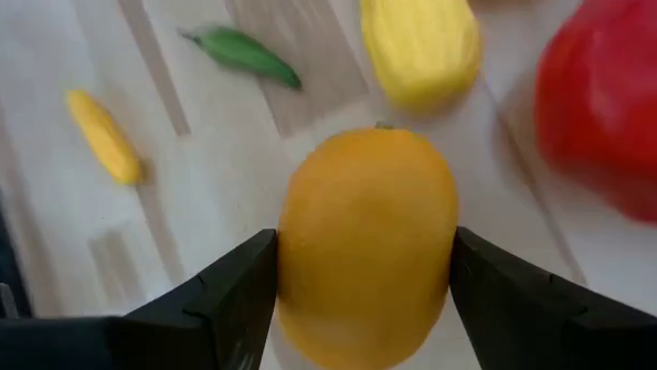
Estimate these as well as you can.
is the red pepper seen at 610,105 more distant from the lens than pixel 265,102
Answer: No.
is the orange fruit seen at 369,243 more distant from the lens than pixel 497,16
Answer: No.
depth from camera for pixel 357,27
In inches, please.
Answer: I'd estimate 6.2 inches.
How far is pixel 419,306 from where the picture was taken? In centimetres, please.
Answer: Close to 9.4 centimetres.
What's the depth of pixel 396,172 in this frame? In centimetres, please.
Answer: 9.2 centimetres or so.
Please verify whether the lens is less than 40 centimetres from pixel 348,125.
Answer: Yes.
